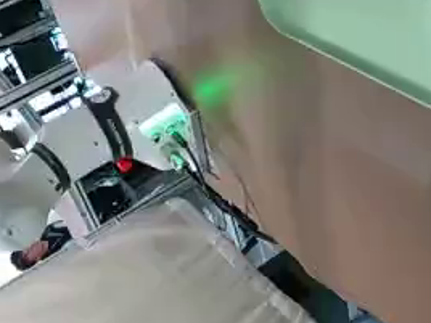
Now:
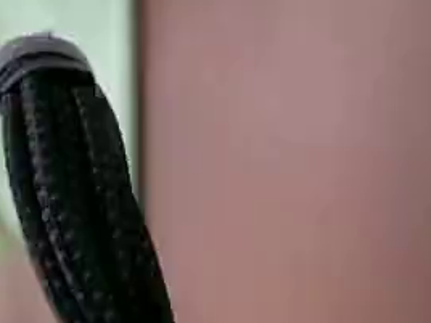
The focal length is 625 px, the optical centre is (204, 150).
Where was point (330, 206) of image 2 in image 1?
out of view
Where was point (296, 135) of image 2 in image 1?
out of view
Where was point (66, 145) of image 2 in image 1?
moved
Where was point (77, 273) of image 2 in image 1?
moved
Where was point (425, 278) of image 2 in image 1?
out of view
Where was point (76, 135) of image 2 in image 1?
moved
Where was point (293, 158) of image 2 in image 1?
out of view
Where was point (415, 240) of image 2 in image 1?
out of view
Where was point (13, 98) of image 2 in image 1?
moved
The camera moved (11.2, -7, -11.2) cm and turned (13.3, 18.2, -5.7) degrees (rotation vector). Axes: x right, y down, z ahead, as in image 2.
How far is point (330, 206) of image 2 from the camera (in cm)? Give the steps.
Match in image 1: out of view, so can't triangulate
Estimated depth ≈ 40.5 cm
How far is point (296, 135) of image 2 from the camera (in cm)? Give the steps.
Match in image 1: out of view, so can't triangulate
Estimated depth ≈ 40.7 cm
